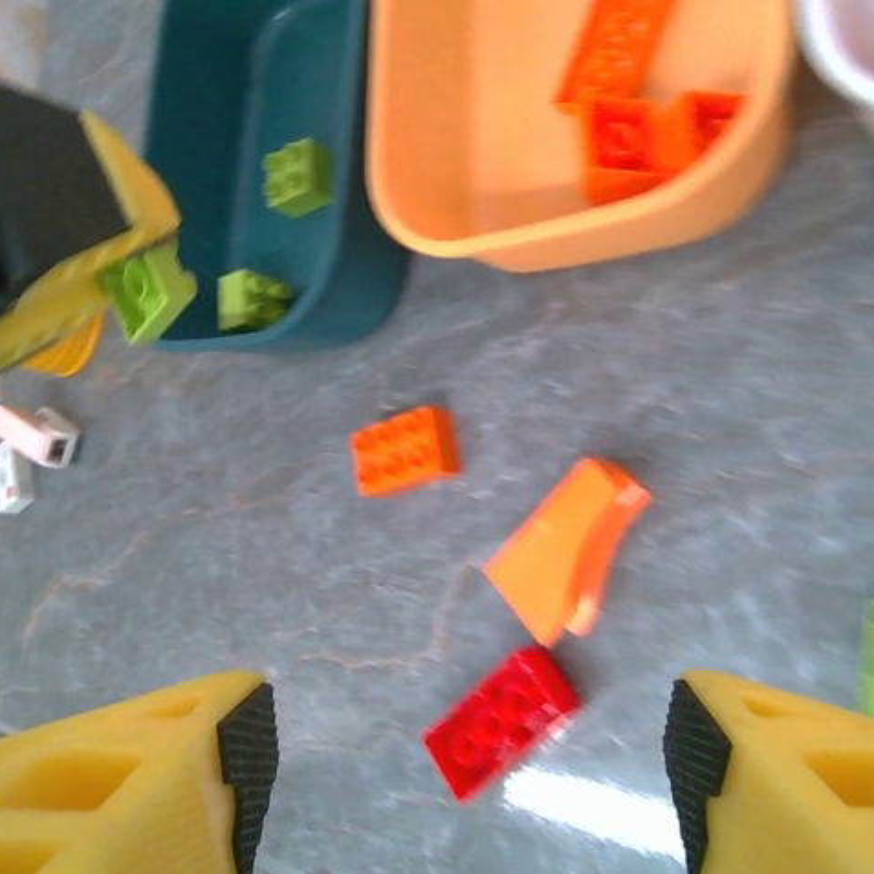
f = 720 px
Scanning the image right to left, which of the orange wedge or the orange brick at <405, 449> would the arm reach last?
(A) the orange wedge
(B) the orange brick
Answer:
(B)
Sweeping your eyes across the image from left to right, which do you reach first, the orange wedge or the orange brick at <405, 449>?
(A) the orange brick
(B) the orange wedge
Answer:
(A)
